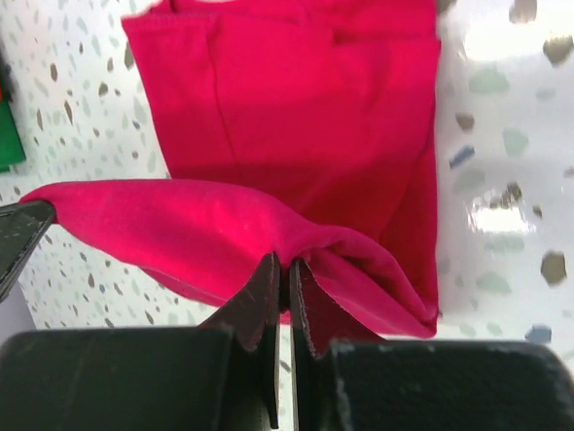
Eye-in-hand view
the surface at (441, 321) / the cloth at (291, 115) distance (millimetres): 176
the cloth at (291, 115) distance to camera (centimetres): 26.7
